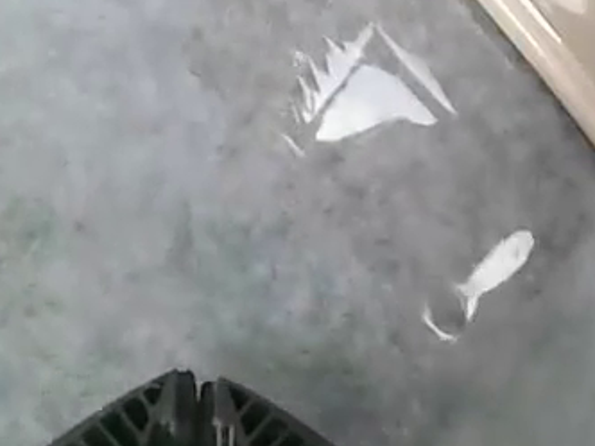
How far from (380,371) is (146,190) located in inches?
2.17

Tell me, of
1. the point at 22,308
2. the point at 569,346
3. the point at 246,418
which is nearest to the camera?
the point at 246,418

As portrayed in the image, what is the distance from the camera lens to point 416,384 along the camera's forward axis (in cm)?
15.1

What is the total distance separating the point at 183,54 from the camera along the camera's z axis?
6.15 inches

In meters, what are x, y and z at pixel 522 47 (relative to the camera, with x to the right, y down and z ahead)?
(0.045, -0.035, 0.167)

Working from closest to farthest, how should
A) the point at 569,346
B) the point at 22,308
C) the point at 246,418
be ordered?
the point at 246,418, the point at 22,308, the point at 569,346

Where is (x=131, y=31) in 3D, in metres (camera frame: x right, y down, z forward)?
(-0.032, -0.036, 0.155)

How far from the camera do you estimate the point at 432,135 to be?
0.536 feet

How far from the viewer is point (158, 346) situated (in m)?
0.14

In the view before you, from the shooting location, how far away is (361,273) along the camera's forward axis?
0.15 m

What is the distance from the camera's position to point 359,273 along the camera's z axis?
153 mm

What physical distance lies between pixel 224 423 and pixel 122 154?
0.06 meters

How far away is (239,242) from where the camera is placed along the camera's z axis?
0.491 ft

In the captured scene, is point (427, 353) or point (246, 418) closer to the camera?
point (246, 418)

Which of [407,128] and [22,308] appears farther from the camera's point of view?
[407,128]

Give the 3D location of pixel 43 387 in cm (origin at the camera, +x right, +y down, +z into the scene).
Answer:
(-4.4, 2.8, 13.7)

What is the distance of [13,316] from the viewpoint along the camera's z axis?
0.454 feet

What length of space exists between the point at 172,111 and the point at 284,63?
0.080 feet

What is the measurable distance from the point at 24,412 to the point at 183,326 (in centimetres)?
3.1

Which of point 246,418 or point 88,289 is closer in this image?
point 246,418

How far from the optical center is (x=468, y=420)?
0.496 feet

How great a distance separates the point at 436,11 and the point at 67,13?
0.242 feet

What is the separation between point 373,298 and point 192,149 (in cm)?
4.4
